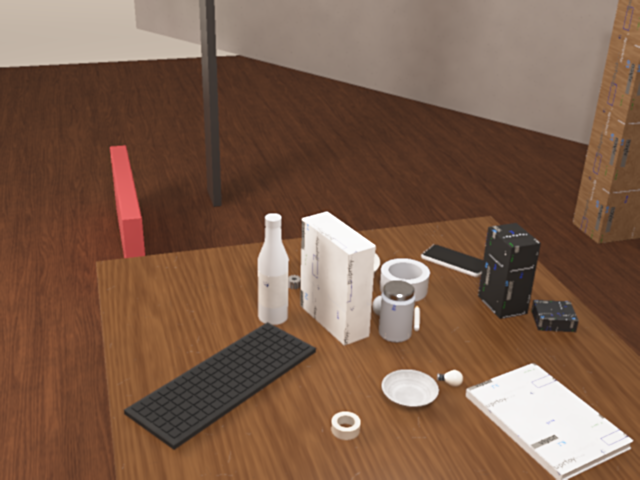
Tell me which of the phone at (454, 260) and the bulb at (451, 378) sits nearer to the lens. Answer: Comparing the phone at (454, 260) and the bulb at (451, 378), the smaller distance from the camera belongs to the bulb.
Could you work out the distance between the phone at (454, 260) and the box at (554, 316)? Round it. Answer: The phone at (454, 260) and the box at (554, 316) are 0.3 m apart.
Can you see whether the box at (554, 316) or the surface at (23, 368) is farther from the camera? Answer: As for the box at (554, 316) and the surface at (23, 368), the farther away is the surface at (23, 368).
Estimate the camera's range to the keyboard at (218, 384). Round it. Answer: The keyboard at (218, 384) has a depth from the camera of 1.4 m.
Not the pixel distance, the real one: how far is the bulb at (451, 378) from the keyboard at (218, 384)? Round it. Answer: As the crow flies, the bulb at (451, 378) to the keyboard at (218, 384) is 0.4 m.
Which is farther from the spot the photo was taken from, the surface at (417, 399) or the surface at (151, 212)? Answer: As for the surface at (417, 399) and the surface at (151, 212), the farther away is the surface at (151, 212).
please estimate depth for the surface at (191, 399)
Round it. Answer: In camera coordinates, the surface at (191, 399) has a depth of 1.4 m.
